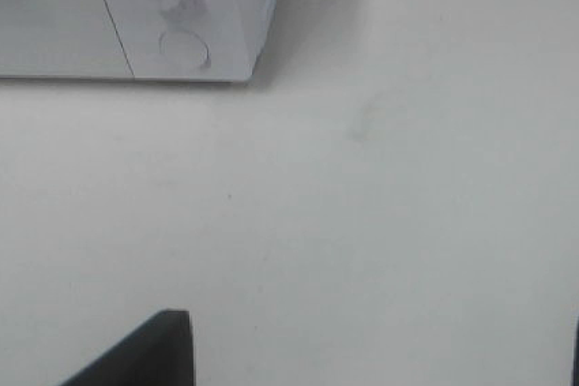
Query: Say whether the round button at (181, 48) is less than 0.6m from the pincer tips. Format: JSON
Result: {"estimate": true}
